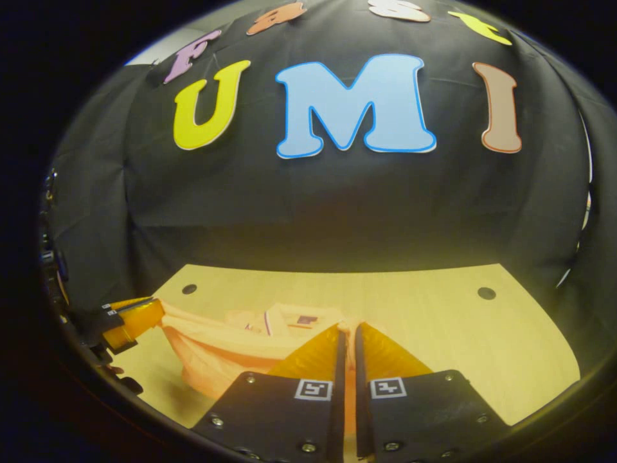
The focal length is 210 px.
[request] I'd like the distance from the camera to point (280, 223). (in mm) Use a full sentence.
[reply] The z-distance from the camera to point (280, 223) is 520 millimetres.
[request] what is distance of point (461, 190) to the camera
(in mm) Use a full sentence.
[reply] In this image, the depth of point (461, 190) is roughly 371 millimetres.
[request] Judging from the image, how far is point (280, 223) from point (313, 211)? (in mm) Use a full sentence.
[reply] From point (280, 223) to point (313, 211) it is 95 millimetres.
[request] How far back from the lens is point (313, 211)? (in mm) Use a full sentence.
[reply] Point (313, 211) has a depth from the camera of 486 millimetres.
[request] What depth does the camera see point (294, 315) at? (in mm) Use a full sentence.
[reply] From the viewpoint of this photo, point (294, 315) is 419 millimetres away.
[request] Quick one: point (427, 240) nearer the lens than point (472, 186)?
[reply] no
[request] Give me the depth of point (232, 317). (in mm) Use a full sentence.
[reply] Point (232, 317) appears at a camera distance of 411 millimetres.
